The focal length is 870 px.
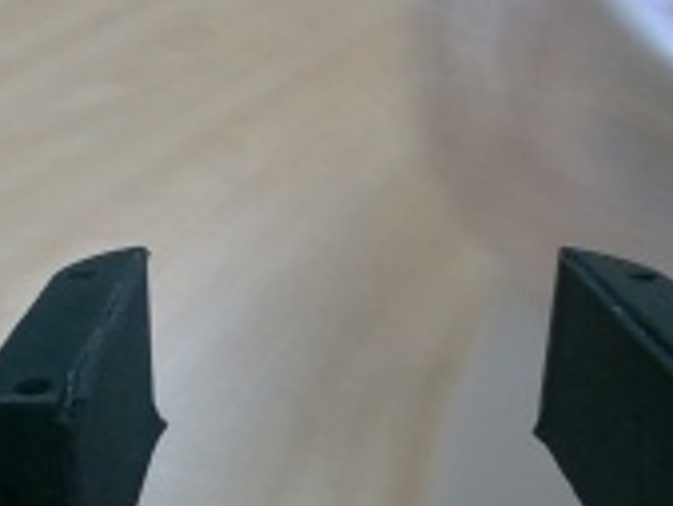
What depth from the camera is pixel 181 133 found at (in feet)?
1.117

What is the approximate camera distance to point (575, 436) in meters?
0.101

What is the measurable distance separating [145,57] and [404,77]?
11.6cm

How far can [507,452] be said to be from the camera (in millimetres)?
257

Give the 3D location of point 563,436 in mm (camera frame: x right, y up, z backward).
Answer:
(27, -22, -105)

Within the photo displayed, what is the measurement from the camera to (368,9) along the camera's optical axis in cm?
44.1

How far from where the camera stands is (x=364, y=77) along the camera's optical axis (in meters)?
0.393

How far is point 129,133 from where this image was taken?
0.335 m

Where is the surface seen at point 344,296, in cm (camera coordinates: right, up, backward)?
(0.2, -1.5, -29.1)

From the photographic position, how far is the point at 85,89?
351 mm

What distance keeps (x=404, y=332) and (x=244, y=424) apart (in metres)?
0.066

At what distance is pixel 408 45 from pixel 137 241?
0.190m

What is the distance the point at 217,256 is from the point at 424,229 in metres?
0.080

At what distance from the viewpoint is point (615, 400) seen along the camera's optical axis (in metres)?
0.093

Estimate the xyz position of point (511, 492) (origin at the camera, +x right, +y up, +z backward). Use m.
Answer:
(0.050, -0.069, -0.247)

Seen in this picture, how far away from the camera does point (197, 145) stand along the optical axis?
0.337 meters
